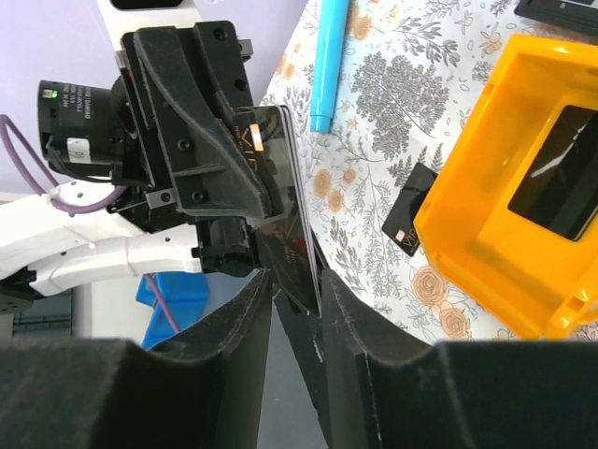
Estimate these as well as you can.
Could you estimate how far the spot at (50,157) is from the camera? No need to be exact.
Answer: 10in or so.
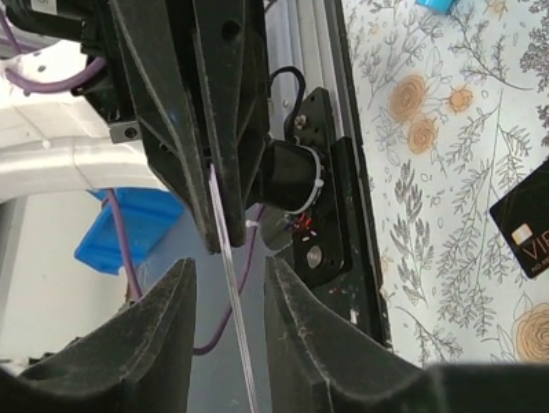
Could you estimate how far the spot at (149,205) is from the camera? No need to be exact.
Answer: 31in or so.
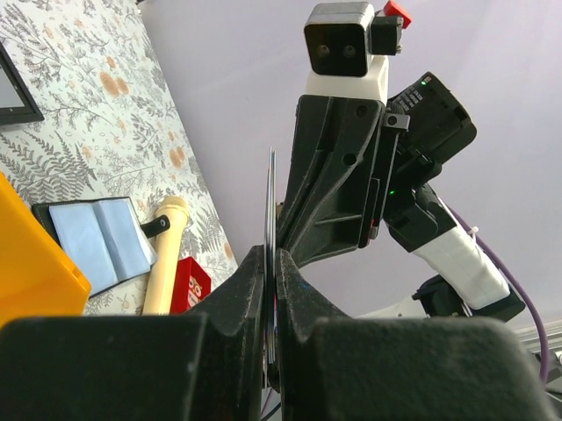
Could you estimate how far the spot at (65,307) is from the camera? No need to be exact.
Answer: 10in or so.
